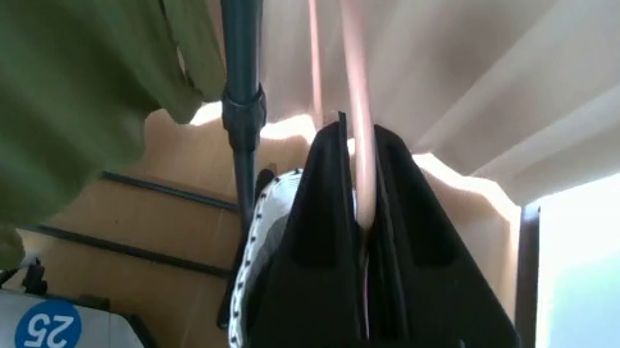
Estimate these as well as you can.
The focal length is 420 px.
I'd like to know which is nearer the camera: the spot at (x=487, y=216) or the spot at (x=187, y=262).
spot at (x=187, y=262)

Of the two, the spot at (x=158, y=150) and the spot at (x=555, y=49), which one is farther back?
spot at (x=158, y=150)

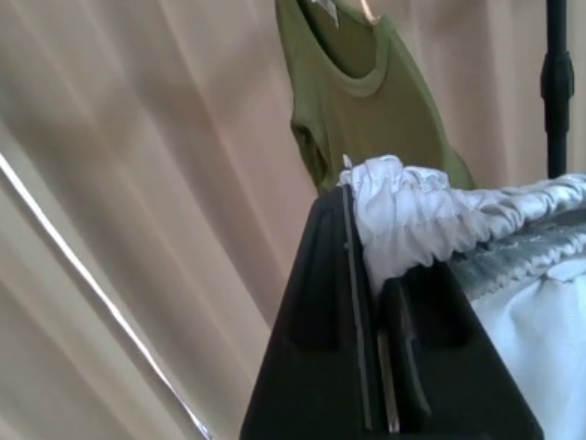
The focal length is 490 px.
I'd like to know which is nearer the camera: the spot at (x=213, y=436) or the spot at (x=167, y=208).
spot at (x=167, y=208)

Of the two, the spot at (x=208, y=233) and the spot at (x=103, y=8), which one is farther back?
spot at (x=208, y=233)

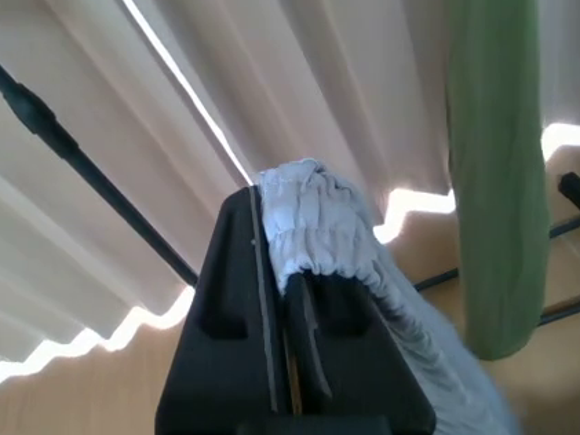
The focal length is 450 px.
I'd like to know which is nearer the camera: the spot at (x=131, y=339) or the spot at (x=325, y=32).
spot at (x=325, y=32)

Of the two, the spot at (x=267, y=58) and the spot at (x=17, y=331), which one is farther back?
spot at (x=17, y=331)

